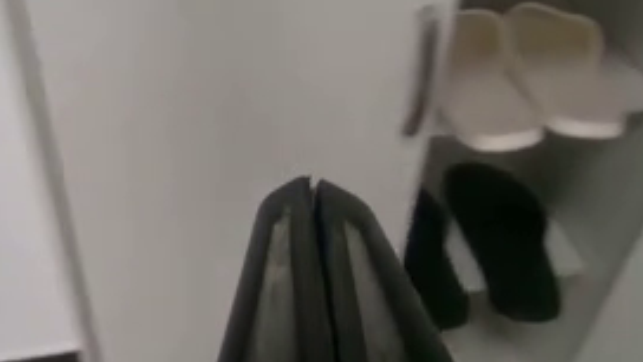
Which is at a greater distance from the camera, the spot at (507,233) or the spot at (218,259)?
Answer:
the spot at (507,233)
Camera-to-spot at (41,278) range? Don't use digits.
Answer:
thirty-three inches
which of the spot at (523,188) and the spot at (36,48) does the camera see from farther away
Answer:
the spot at (523,188)
What distance separates the spot at (143,337) from the camera? Don't use digits.
Answer:
twenty-one inches
Camera-to-spot at (135,199) range? Don't use digits.
Answer:
eighteen inches
